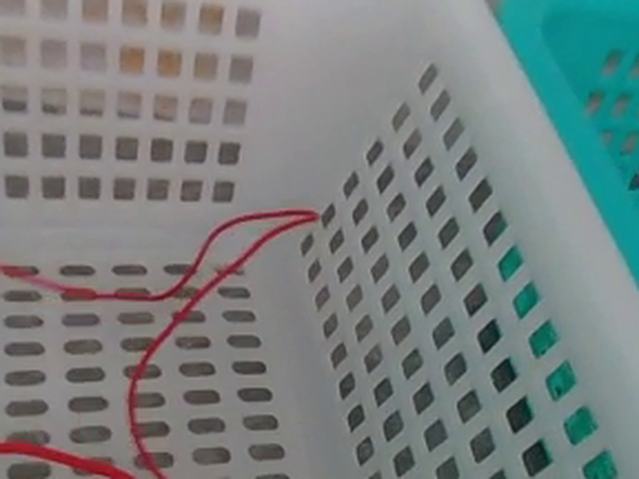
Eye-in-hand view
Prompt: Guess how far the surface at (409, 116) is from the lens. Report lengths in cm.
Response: Around 23.7 centimeters.

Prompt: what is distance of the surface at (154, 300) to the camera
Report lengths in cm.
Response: Around 26.4 centimeters.

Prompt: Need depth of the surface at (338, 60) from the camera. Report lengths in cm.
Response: Around 25.3 centimeters.

